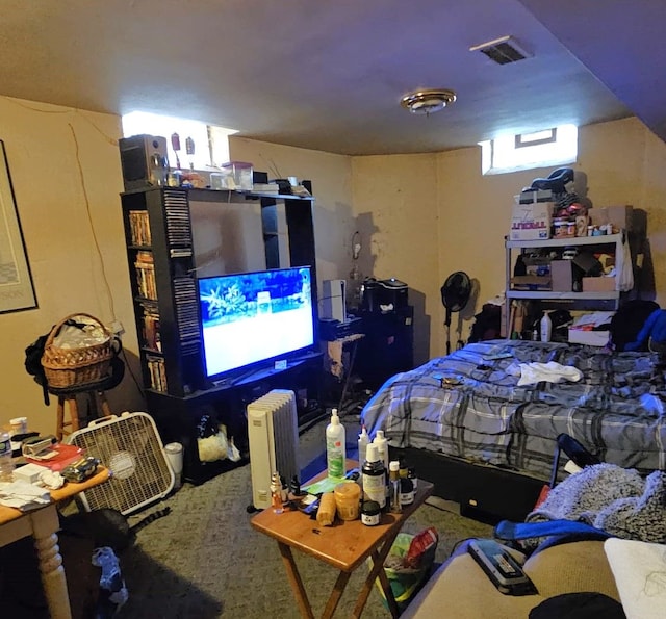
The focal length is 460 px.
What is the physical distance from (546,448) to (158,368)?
2.20 m

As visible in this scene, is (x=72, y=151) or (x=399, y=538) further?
(x=72, y=151)

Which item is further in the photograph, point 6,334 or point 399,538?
point 6,334

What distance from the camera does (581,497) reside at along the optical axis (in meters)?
1.49

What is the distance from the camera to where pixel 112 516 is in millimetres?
2256

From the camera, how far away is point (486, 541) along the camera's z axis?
1484 millimetres

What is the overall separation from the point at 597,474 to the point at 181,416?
217 cm

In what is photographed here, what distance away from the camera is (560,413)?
2047 mm

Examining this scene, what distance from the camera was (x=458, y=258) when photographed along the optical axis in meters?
4.73

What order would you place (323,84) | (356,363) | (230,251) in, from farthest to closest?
(356,363) > (230,251) > (323,84)

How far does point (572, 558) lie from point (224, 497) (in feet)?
6.29

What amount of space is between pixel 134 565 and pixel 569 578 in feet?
5.96

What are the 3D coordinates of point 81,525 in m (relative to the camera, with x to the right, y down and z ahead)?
(-1.19, 1.02, 2.19)

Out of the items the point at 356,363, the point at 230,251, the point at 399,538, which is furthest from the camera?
the point at 356,363

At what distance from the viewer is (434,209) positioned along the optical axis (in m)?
4.76

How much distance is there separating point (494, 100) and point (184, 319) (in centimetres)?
237

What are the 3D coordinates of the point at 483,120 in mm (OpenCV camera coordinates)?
(1113, -1402, 3420)

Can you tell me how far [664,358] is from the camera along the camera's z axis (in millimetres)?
2625

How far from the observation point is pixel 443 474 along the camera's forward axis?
7.45ft

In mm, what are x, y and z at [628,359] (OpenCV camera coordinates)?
(1817, 308, 2846)

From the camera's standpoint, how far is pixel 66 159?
2730mm

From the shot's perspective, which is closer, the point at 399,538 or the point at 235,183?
the point at 399,538

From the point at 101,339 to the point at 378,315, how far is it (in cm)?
243
